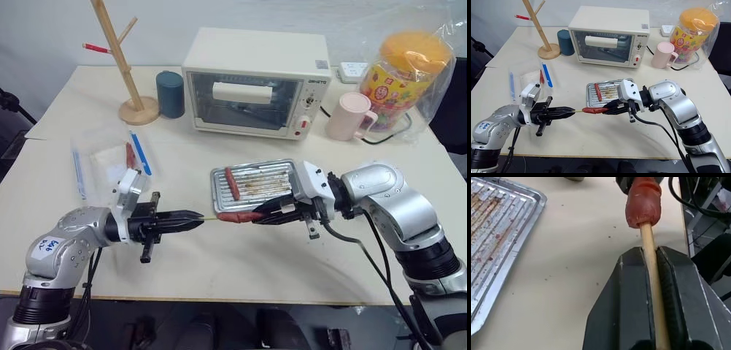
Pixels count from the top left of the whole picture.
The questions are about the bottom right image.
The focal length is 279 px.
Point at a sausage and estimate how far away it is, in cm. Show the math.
Position in the image: (643, 199)
Edges: (627, 198), (661, 199)
Apparent span = √((661 − 627)² + (199 − 198)²) = 34 px
Physical span ≈ 1.6 cm
Distance = focal length × physical span / apparent span = 279 × 1.6 / 34 = 13.1 cm
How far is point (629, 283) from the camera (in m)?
0.070
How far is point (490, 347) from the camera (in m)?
0.179
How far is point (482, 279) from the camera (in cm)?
21.6
